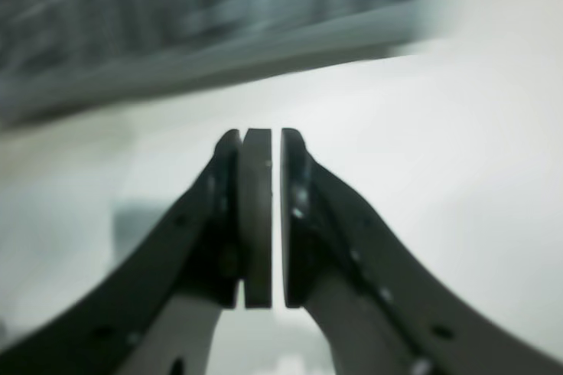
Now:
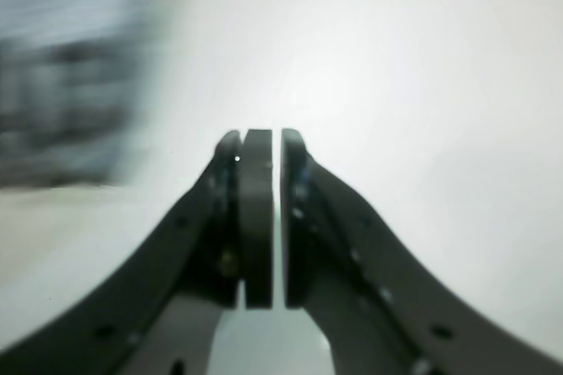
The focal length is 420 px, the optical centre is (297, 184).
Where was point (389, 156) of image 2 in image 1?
[492, 118]
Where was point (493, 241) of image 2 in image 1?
[555, 213]
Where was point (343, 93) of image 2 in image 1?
[469, 52]
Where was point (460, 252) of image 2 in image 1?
[526, 217]
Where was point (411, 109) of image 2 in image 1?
[522, 81]
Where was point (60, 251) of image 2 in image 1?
[186, 132]
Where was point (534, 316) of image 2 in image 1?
out of view
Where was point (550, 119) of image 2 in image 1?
out of view
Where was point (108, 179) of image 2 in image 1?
[245, 76]
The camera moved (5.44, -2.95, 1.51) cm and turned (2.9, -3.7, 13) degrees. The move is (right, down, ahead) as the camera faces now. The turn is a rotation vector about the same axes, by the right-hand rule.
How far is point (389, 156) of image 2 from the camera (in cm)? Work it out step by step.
Same point in image 1: (492, 118)
Lens distortion: small
With the camera's turn undone = (492, 118) rotated by (-2.9, 3.7, -13) degrees = (506, 92)
Shift in x = 506 - 389 = 117 px
Pixels from centre = 506 - 297 = 209 px
Depth = (focal length * move right - pixels from centre * move ahead) / shift = (420 * 5.44 - 209 * 1.51) / 117 = (2284.8 - 315.59) / 117 = 1969.21 / 117 = 16.8 cm
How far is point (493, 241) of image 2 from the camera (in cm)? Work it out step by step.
Same point in image 1: (555, 213)
Lens distortion: small
With the camera's turn undone = (555, 213) rotated by (-2.9, 3.7, -13) degrees = (596, 171)
Shift in x = 596 - 493 = 103 px
Pixels from centre = 596 - 297 = 299 px
Depth = (focal length * move right - pixels from centre * move ahead) / shift = (420 * 5.44 - 299 * 1.51) / 103 = (2284.8 - 451.49) / 103 = 1833.31 / 103 = 17.8 cm
